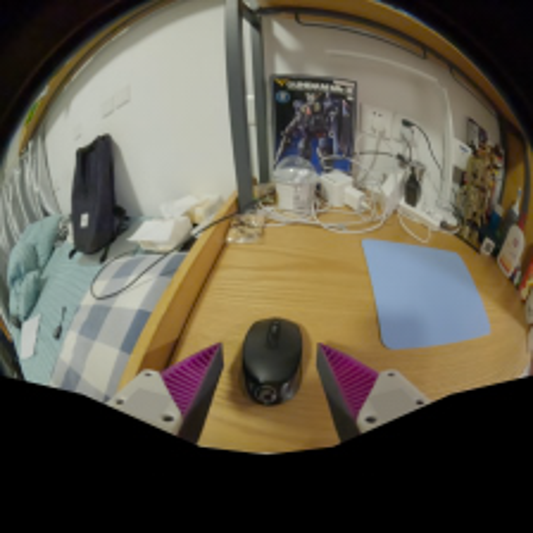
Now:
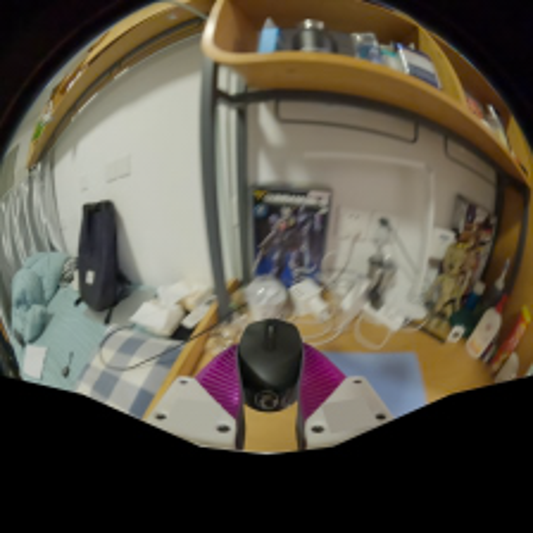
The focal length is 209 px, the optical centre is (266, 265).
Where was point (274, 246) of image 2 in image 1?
[299, 132]
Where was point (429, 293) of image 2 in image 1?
[457, 202]
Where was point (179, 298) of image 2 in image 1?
[186, 209]
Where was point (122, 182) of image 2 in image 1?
[120, 111]
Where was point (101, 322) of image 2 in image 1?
[96, 263]
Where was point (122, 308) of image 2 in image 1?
[120, 241]
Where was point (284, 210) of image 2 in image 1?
[308, 96]
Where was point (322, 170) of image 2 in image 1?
[341, 70]
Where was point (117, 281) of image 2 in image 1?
[114, 215]
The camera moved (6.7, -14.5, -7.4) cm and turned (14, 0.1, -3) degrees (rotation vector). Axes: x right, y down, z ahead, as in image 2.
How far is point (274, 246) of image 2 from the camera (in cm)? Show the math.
Same point in image 1: (299, 132)
Lens distortion: too large to triangulate
Depth ≈ 54.2 cm
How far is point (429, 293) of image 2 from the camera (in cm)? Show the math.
Same point in image 1: (457, 202)
Lens distortion: too large to triangulate
Depth ≈ 48.2 cm
